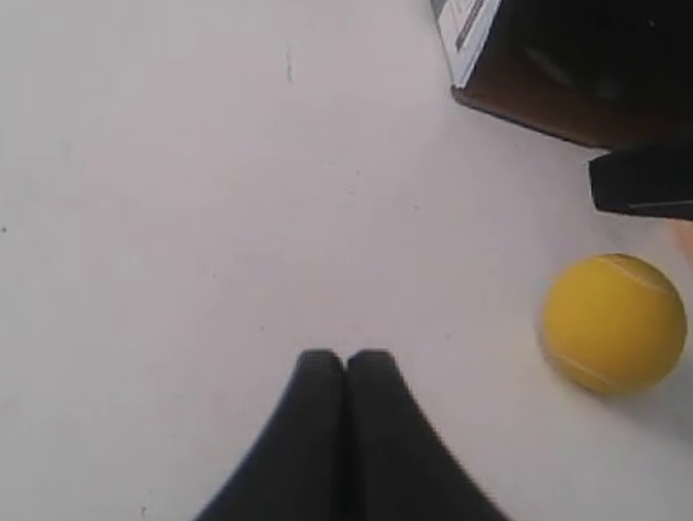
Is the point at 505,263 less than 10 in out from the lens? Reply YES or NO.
NO

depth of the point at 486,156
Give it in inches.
19.8 in

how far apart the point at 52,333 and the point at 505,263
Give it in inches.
9.1 in

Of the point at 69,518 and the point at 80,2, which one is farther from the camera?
The point at 80,2

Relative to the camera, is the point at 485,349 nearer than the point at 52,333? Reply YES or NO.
NO

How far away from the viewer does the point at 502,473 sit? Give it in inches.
13.4 in

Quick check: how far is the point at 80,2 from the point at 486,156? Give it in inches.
9.7 in

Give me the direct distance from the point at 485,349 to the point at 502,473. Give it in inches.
2.5 in

